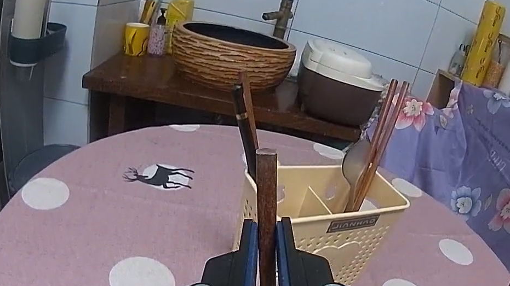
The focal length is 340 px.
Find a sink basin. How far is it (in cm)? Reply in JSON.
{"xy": [233, 54], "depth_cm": 84.5}
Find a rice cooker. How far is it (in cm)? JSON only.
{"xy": [337, 87], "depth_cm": 84.3}
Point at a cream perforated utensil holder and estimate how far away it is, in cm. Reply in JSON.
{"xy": [353, 235], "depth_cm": 27.0}
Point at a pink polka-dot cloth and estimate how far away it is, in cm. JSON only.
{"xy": [102, 214], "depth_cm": 38.5}
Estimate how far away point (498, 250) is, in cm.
76.0
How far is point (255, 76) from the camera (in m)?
0.90
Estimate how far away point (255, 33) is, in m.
1.14
